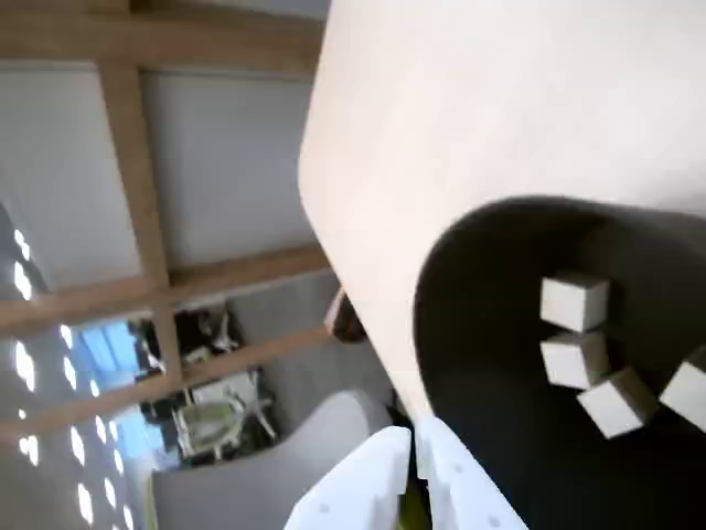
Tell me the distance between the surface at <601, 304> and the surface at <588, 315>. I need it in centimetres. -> Around 1.0 centimetres, point to point.
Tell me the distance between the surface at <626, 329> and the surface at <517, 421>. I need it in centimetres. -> Around 7.0 centimetres, point to point.
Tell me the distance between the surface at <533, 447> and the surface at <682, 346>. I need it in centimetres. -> Around 8.9 centimetres, point to point.
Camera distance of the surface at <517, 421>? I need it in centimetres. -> It's about 28.6 centimetres away.
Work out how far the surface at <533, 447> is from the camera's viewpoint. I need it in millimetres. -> Close to 280 millimetres.
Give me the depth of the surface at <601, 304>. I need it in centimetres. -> The surface at <601, 304> sits about 27.4 centimetres away.
